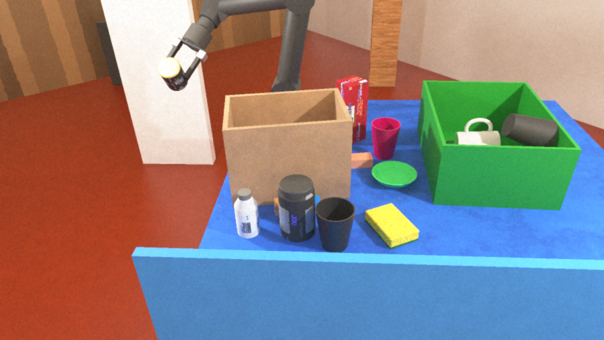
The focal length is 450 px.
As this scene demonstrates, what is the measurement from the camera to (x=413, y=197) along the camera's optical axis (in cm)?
114.1

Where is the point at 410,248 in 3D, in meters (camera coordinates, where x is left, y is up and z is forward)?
(-0.241, -0.174, 0.985)

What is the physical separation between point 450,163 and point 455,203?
0.118 meters

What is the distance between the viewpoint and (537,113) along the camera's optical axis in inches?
47.87

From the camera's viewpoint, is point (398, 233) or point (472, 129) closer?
point (398, 233)

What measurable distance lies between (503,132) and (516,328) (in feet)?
1.847

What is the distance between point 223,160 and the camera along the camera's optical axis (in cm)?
277.3

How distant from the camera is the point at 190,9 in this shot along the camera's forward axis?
2266 mm

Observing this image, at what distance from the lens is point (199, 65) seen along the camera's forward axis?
7.990 ft

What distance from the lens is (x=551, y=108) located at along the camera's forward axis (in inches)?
61.12

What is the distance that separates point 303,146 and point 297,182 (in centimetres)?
11.9

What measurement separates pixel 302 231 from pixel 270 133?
0.233 metres

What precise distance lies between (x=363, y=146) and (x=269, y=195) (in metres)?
0.390

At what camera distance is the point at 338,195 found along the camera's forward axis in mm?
1141

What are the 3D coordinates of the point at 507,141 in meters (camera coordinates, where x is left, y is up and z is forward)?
(-0.631, 0.088, 1.365)

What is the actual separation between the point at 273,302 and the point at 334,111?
62.6cm

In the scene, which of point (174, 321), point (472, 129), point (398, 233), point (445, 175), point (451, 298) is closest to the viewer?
point (451, 298)

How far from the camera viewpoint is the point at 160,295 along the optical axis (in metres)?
0.742

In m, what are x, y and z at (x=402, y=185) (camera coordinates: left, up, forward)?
(-0.259, -0.039, 1.145)

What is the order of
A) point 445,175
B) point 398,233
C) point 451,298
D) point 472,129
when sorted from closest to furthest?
point 451,298 < point 398,233 < point 445,175 < point 472,129

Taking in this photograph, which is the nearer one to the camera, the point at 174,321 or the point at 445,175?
the point at 174,321

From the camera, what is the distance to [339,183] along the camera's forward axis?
3.682 ft
